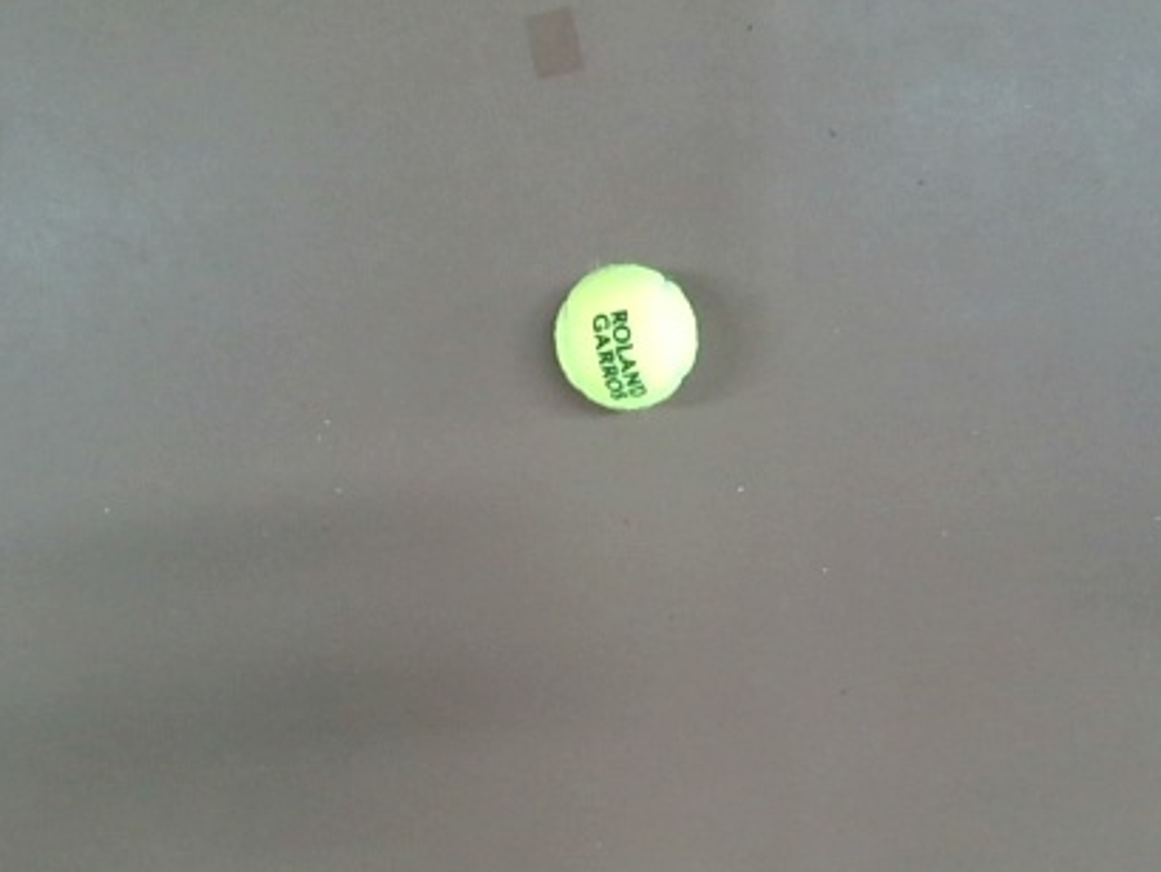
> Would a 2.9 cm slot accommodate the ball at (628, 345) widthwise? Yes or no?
no
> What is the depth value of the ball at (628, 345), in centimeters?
51.3 cm
